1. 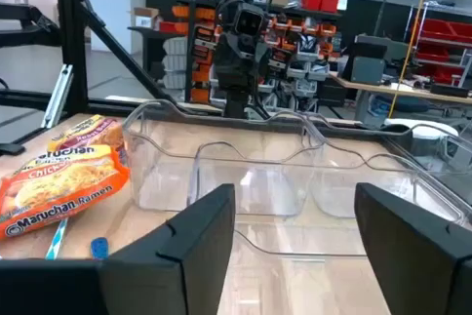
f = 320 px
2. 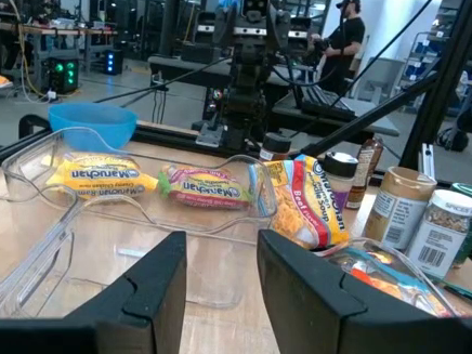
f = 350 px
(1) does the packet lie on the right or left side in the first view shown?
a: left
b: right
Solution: a: left
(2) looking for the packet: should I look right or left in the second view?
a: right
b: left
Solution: a: right
